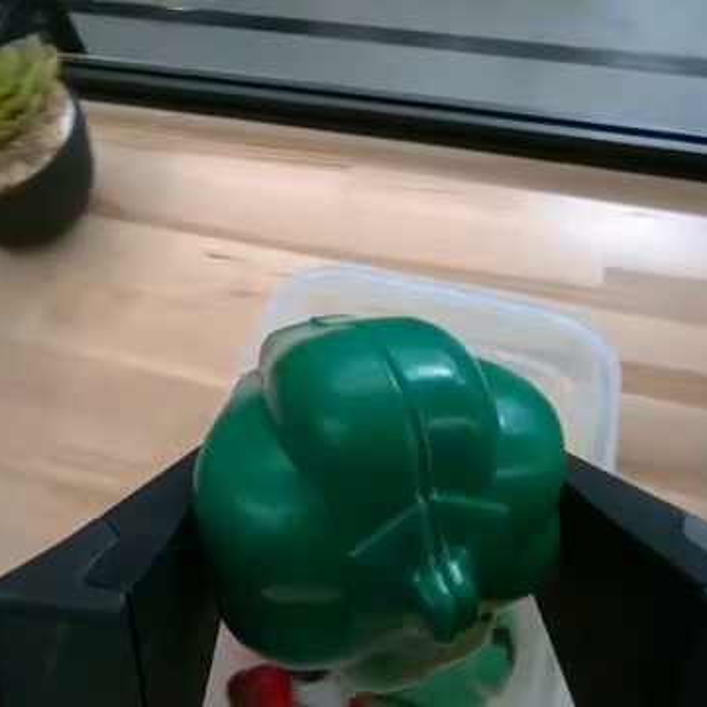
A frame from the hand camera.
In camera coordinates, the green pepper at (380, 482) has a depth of 0.07 m.
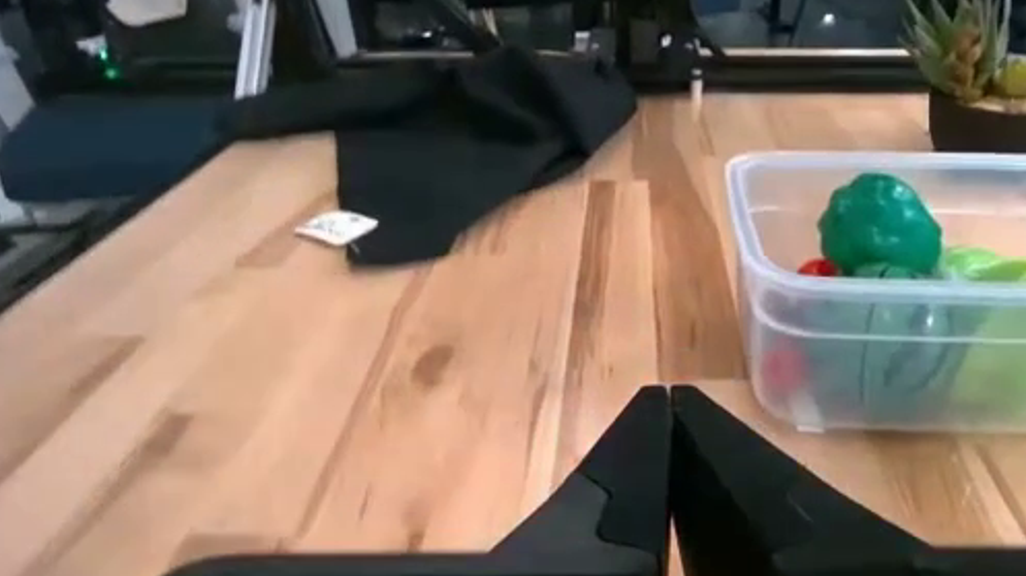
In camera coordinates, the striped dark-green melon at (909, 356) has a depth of 0.24 m.
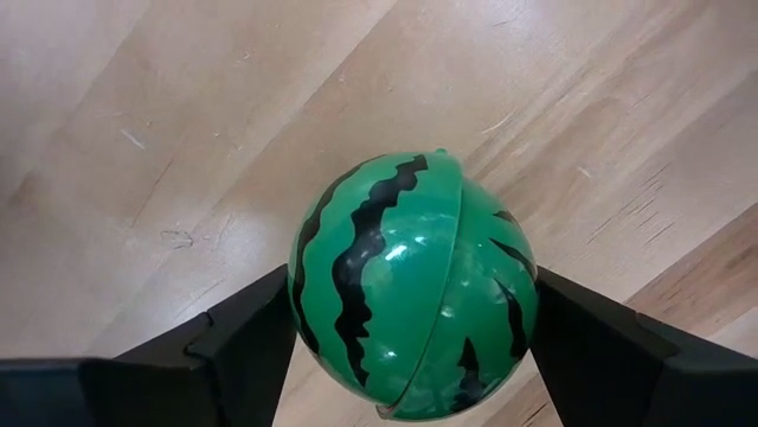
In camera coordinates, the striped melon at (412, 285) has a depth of 0.07 m.
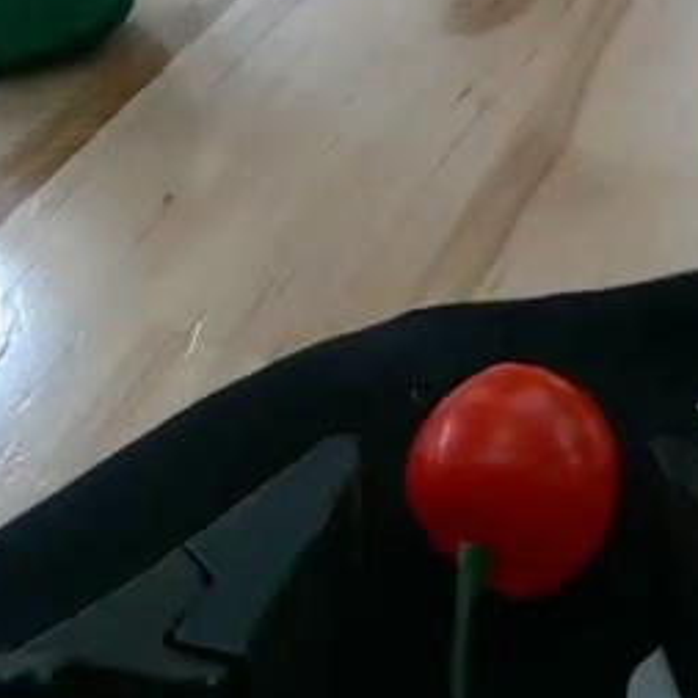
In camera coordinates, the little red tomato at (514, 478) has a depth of 0.09 m.
